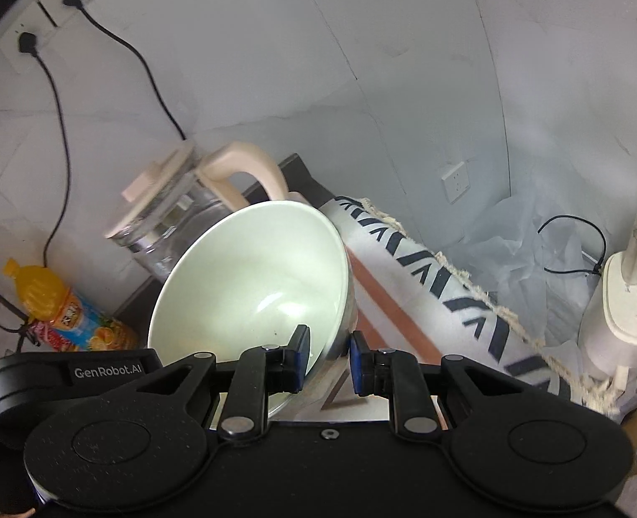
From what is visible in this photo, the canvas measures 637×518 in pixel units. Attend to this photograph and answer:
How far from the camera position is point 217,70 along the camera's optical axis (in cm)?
37.6

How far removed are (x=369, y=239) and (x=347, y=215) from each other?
0.057 meters

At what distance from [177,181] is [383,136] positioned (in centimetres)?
42.0

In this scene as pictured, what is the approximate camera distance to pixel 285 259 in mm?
206

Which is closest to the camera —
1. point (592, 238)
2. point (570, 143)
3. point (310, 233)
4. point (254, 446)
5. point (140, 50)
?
point (254, 446)

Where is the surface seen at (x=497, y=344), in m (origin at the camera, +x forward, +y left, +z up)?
(0.221, -0.148, -0.071)

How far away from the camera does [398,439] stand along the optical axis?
2.07 inches

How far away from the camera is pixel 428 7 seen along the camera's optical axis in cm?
43.3

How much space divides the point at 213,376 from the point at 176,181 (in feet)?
0.797

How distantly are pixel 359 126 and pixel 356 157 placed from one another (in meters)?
0.060

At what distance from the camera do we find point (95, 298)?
1.523 ft

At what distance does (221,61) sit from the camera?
1.213ft

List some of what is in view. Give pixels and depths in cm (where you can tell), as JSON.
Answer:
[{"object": "bowl", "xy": [254, 285], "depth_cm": 21.8}, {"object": "white appliance", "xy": [622, 301]}]

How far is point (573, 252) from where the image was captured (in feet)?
2.092

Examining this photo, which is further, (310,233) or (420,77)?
(420,77)

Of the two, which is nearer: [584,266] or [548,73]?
[548,73]

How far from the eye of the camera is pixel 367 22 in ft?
1.370

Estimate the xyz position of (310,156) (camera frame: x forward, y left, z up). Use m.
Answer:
(0.519, 0.015, 0.177)
